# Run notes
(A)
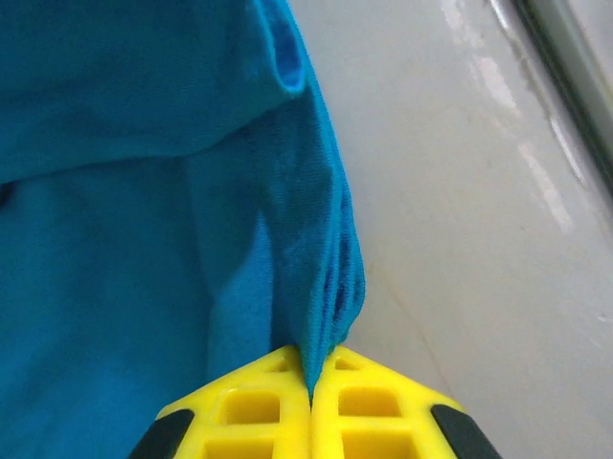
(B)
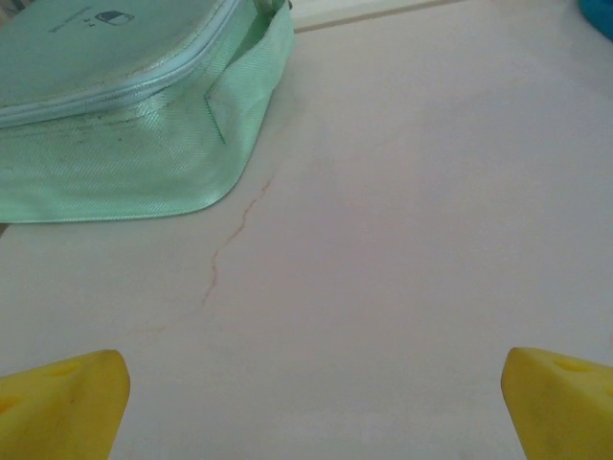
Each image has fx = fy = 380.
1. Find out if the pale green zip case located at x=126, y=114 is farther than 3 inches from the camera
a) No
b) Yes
b) Yes
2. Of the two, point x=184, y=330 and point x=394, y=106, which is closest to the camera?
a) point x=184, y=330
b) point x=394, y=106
a) point x=184, y=330
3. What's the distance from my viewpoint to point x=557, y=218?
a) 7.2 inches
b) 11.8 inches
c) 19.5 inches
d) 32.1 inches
a) 7.2 inches
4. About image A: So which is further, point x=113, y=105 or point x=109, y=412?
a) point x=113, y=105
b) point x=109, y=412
b) point x=109, y=412
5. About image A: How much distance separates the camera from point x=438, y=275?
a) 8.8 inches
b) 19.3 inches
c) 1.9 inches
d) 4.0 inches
d) 4.0 inches
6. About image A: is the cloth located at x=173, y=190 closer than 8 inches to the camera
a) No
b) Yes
b) Yes
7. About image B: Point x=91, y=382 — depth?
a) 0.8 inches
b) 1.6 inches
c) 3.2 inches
c) 3.2 inches
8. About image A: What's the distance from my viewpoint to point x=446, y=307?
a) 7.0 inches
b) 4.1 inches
b) 4.1 inches
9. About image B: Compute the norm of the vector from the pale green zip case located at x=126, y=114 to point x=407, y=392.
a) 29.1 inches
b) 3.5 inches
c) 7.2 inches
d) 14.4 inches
c) 7.2 inches
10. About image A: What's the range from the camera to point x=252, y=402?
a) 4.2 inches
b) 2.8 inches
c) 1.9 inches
b) 2.8 inches
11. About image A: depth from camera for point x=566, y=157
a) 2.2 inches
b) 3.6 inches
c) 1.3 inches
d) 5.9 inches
b) 3.6 inches
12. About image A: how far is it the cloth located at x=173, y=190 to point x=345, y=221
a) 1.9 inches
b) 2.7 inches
a) 1.9 inches
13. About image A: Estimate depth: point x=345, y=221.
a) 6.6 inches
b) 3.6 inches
b) 3.6 inches
